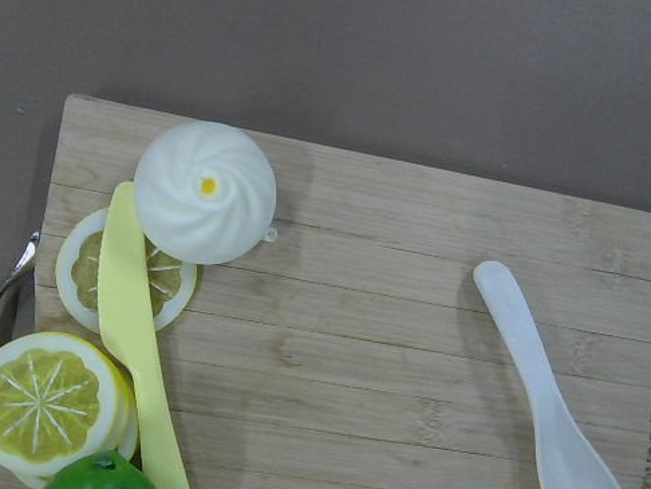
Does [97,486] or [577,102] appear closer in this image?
[97,486]

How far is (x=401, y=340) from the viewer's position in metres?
0.294

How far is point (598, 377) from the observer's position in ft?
1.013

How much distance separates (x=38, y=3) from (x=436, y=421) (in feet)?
0.882

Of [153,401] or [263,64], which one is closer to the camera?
[153,401]

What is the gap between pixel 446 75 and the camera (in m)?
0.314

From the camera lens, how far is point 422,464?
11.58 inches

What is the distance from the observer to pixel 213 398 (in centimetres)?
28.0

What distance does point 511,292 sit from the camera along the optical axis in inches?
11.30

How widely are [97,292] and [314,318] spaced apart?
0.315 ft

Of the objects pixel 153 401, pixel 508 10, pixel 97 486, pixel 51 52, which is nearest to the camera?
pixel 97 486

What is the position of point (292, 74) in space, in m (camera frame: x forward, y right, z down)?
(0.304, -0.016, -0.082)

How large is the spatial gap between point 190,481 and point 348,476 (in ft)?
0.237

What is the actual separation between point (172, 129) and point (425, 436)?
0.594ft

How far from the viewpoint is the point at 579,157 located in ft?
1.057

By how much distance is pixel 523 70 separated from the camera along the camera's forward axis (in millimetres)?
320

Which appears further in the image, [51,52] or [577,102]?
[577,102]

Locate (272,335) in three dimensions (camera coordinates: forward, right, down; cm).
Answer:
(28.5, -2.4, 4.2)

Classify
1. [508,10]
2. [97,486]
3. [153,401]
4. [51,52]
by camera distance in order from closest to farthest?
[97,486] < [153,401] < [51,52] < [508,10]

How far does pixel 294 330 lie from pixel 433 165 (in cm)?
10.8

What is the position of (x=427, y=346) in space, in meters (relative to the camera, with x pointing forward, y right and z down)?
(0.296, 0.049, 0.049)

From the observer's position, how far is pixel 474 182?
0.301m

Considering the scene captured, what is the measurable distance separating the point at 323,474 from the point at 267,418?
38mm
